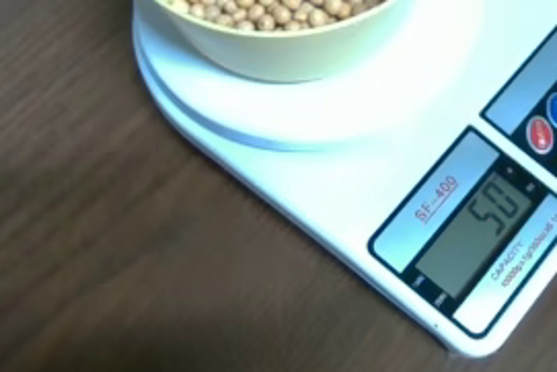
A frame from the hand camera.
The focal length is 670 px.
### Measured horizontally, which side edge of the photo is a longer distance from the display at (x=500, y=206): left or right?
left

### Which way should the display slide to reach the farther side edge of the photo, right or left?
left

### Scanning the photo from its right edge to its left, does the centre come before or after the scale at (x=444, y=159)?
after

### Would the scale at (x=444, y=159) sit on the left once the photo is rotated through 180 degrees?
yes

